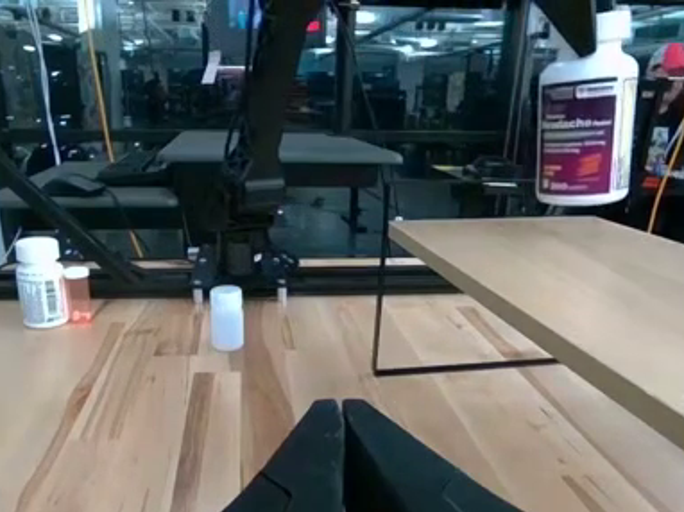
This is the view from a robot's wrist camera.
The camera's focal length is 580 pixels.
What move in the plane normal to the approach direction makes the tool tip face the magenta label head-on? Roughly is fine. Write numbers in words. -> right twenty centimetres, up six centimetres
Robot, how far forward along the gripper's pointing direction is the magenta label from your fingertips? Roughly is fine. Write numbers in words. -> thirty-six centimetres
